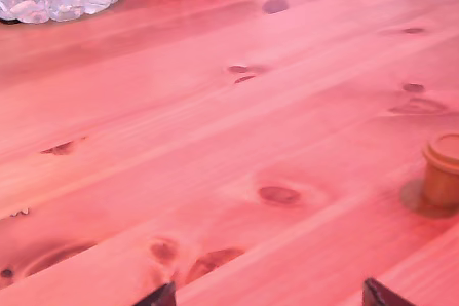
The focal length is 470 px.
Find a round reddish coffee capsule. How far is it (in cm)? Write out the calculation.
Location: (456, 155)
Opposite edges: (454, 207), (456, 133)
Size in the image = √((456 - 454)² + (207 - 133)²) = 74 px
True size ≈ 3.7 cm
Distance = focal length · true size / size in the image = 470 · 3.7 / 74 = 23.5 cm
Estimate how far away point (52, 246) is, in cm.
22.3
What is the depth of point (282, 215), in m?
0.235
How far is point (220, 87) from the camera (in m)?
0.341
